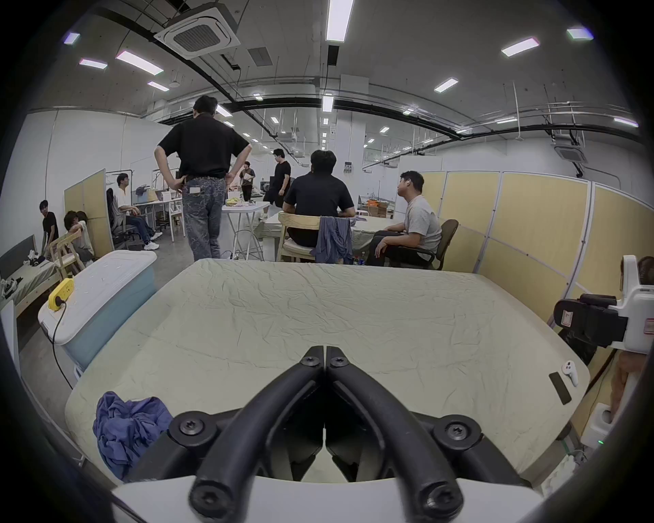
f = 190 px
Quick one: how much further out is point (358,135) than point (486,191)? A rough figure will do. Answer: Close to 416 centimeters.
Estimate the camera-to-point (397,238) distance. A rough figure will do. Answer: About 144 centimeters from the camera.
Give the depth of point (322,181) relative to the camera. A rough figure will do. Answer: Approximately 140 centimeters.
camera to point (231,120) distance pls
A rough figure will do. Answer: Roughly 557 centimeters from the viewpoint.
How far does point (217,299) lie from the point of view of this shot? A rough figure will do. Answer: It's roughly 69 centimeters from the lens.
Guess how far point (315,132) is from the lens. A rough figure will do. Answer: Somewhere near 646 centimeters.
